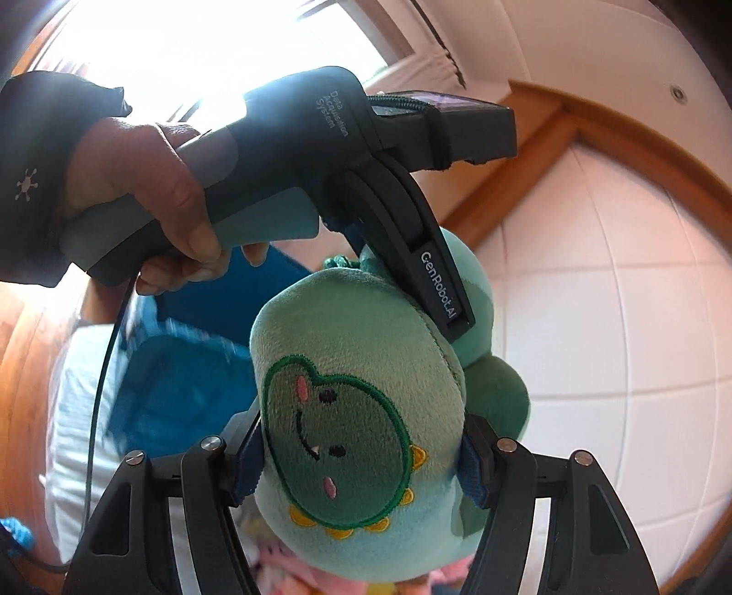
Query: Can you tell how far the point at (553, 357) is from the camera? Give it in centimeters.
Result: 70 centimeters
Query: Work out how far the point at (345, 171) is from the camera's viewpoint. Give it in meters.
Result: 0.07 meters
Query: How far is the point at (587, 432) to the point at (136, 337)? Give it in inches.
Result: 38 inches
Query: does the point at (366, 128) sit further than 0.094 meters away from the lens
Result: no
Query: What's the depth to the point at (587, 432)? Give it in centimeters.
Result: 56 centimeters
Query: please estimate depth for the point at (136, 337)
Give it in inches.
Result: 6 inches
